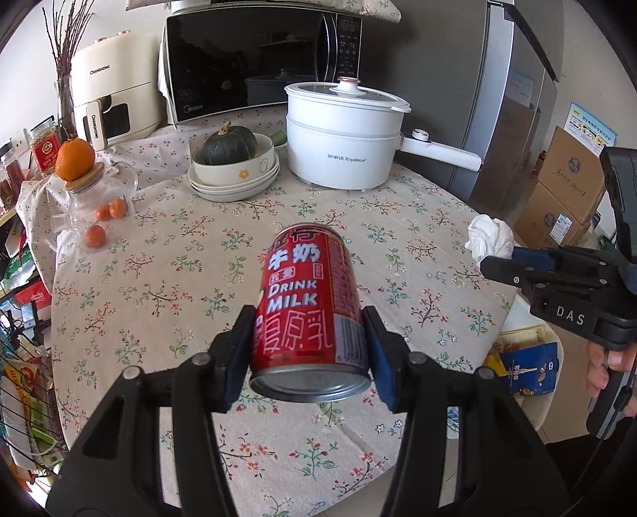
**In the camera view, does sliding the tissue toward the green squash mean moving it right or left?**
left

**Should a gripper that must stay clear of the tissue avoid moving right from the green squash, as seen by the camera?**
yes

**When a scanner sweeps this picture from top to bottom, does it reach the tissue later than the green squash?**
yes

